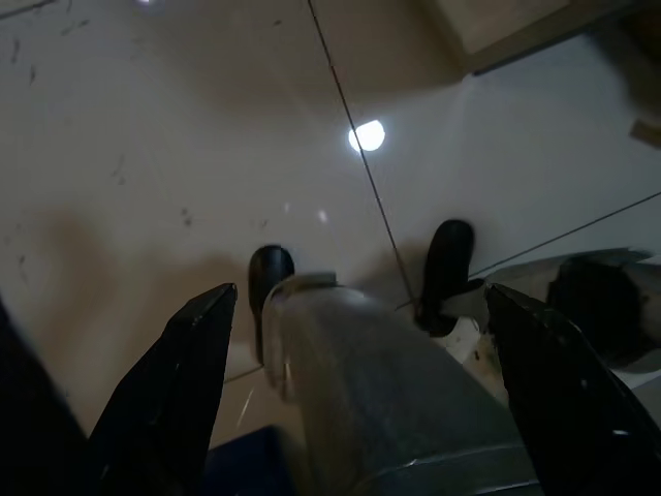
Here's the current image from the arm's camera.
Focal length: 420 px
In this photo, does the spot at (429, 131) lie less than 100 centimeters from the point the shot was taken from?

yes

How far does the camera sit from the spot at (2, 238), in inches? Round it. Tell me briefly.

The spot at (2, 238) is at a depth of 21 inches.

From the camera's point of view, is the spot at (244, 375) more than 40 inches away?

no

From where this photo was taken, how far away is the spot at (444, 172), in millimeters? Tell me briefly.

In this image, the depth of the spot at (444, 172) is roughly 612 millimeters.

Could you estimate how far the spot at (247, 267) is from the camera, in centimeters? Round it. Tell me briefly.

From the lens, the spot at (247, 267) is about 58 centimeters away.

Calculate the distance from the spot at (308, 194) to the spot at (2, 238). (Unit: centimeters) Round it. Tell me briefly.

The spot at (308, 194) and the spot at (2, 238) are 40 centimeters apart.

